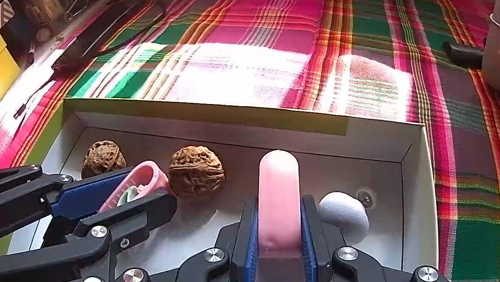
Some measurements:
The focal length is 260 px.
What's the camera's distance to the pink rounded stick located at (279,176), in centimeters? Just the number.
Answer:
11.3
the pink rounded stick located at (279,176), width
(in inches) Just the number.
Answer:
0.7
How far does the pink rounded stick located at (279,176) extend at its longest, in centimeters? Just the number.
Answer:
4.8
